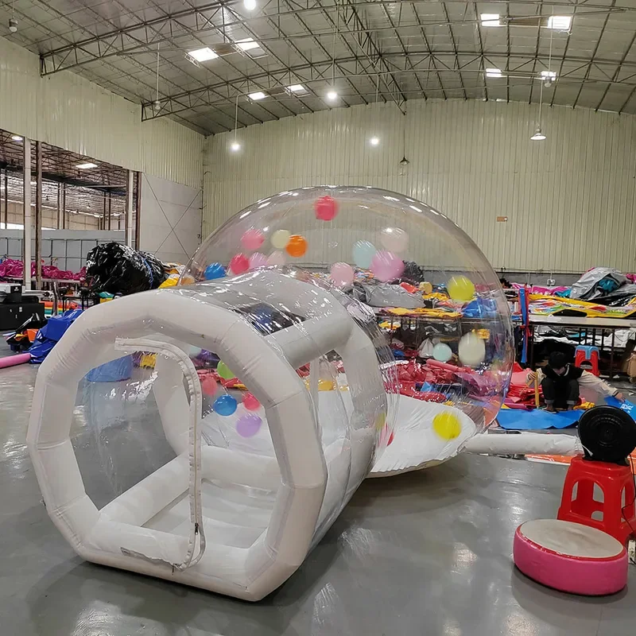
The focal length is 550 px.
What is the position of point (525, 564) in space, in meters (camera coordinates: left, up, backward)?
(-0.92, -1.09, -2.45)

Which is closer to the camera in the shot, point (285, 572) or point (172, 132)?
point (285, 572)

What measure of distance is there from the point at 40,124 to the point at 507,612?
13.7 metres

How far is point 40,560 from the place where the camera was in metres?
2.52

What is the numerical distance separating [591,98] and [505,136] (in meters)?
2.29

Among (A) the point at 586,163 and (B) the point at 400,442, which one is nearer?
(B) the point at 400,442

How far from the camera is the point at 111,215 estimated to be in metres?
27.4

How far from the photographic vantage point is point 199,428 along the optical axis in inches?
84.3

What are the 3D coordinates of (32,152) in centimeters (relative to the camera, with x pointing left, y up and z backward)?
(647, 375, -1249)

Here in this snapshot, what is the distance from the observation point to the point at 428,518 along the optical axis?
304 cm

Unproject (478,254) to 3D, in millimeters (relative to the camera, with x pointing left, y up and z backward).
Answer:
(-1165, 465, -4012)

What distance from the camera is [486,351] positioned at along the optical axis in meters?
3.85

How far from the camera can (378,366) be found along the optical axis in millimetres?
2965

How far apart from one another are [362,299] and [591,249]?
1385cm

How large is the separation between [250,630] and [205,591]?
326 millimetres

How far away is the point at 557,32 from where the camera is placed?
1108 cm

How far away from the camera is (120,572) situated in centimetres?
244

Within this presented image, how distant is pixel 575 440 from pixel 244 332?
2998 mm

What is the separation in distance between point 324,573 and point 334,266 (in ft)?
6.11

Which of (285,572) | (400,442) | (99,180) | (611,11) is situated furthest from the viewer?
(99,180)

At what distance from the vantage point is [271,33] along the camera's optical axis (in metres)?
12.2

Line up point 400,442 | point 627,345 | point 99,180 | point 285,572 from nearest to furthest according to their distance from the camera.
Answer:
point 285,572, point 400,442, point 627,345, point 99,180
